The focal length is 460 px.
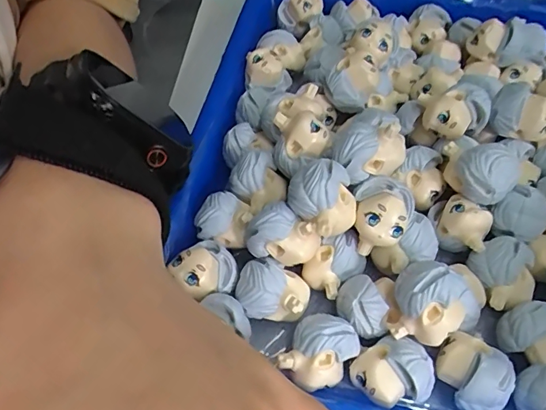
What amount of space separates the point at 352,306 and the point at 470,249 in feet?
0.190

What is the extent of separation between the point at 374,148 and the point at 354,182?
0.049ft

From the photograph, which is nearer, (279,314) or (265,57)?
(279,314)

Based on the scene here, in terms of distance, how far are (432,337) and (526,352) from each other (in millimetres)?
40

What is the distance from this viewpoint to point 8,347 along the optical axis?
0.093 meters

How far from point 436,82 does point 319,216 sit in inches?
4.17

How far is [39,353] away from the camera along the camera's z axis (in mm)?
91

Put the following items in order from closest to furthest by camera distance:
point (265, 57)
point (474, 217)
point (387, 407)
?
point (387, 407) < point (474, 217) < point (265, 57)

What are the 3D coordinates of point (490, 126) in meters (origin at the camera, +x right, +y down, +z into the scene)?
(0.100, -0.036, 0.213)

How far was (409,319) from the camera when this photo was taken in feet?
0.519

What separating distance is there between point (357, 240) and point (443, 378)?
0.188ft

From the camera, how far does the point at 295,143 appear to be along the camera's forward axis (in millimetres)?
183

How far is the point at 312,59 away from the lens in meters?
0.237

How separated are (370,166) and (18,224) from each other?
0.393 feet

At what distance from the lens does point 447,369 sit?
16.3cm

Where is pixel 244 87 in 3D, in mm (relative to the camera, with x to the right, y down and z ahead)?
(-15, -61, 240)

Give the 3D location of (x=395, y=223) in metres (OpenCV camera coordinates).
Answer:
(0.045, 0.007, 0.169)

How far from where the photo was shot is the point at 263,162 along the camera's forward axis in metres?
0.193

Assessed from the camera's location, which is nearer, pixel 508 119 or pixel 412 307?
pixel 412 307

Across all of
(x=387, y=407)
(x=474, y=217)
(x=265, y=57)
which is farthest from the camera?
(x=265, y=57)

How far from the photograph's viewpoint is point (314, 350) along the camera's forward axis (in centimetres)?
16.0

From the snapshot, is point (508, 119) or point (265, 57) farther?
point (265, 57)

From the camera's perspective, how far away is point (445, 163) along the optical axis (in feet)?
0.677
